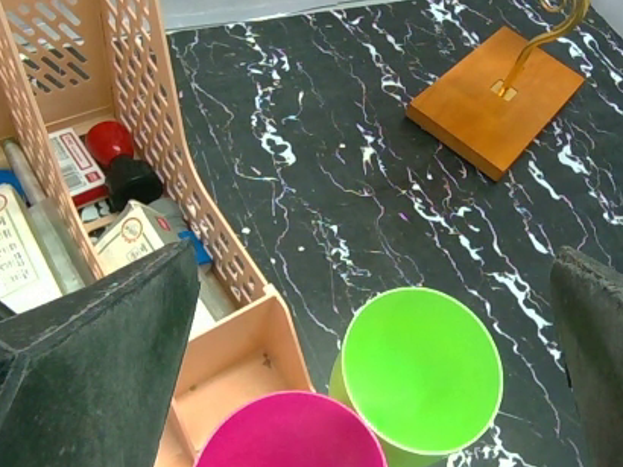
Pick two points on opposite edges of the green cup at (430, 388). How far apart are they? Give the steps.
True size ≈ 8.3 cm
Edges: (363, 306), (473, 441)
Size in the image = √((473 - 363)² + (441 - 306)²) = 174 px
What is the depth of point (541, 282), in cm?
54.4
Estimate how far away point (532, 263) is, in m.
0.554
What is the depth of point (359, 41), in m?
0.688
